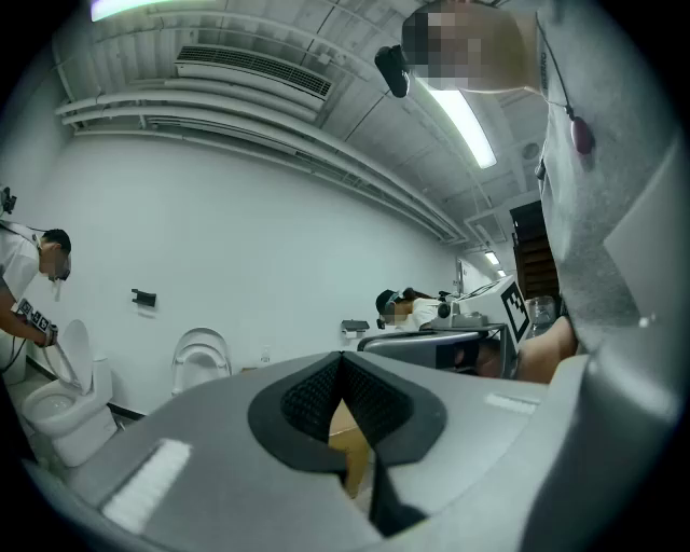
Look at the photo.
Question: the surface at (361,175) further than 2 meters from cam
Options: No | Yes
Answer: No

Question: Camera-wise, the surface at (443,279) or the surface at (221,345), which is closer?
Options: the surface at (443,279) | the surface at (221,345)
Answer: the surface at (221,345)

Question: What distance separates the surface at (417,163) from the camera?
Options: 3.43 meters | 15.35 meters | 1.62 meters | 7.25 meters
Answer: 1.62 meters

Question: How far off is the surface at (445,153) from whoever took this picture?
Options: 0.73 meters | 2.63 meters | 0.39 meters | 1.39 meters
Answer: 1.39 meters

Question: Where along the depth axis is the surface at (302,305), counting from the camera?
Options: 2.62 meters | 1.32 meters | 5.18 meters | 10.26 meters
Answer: 1.32 meters

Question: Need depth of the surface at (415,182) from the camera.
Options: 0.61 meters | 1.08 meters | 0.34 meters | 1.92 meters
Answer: 1.92 meters

